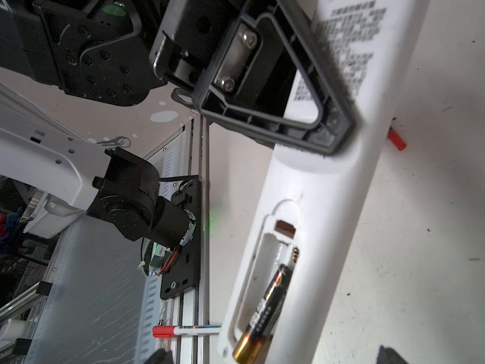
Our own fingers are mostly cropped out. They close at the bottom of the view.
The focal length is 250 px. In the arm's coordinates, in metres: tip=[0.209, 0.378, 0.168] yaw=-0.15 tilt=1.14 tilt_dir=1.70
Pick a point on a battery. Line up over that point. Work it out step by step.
Battery: at (265, 310)
Spot straight below the gripper: (287, 363)
Gap right in the picture: about -0.006 m
Gap up in the picture: about 0.018 m
Picture right, in the arm's axes = (cos(yaw), sin(yaw)) = (cos(-0.15), sin(-0.15)) = (0.989, -0.149)
Picture up, in the arm's axes = (-sin(yaw), cos(yaw)) = (0.149, 0.989)
Move = gap right * picture right + gap up * picture up = -0.006 * (0.989, -0.149) + 0.018 * (0.149, 0.989) = (-0.003, 0.019) m
Goal = tip + move = (0.209, 0.378) + (-0.003, 0.019) = (0.206, 0.397) m
Distance to move = sqrt((-0.003)^2 + 0.019^2) = 0.019 m
Already lined up (within 0.02 m)? 0.019 < 0.02, so yes
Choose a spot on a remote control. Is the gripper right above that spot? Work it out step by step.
Remote control: at (329, 205)
Spot straight below the gripper: (287, 363)
Gap right in the picture: about 0.033 m
Gap up in the picture: about 0.048 m
Picture right, in the arm's axes = (cos(yaw), sin(yaw)) = (cos(-0.15), sin(-0.15)) = (0.989, -0.149)
Picture up, in the arm's axes = (-sin(yaw), cos(yaw)) = (0.149, 0.989)
Move = gap right * picture right + gap up * picture up = 0.033 * (0.989, -0.149) + 0.048 * (0.149, 0.989) = (0.040, 0.043) m
Goal = tip + move = (0.209, 0.378) + (0.040, 0.043) = (0.249, 0.421) m
Distance to move = sqrt(0.040^2 + 0.043^2) = 0.059 m
Lined up (within 0.02 m)? 0.059 >= 0.02, so no
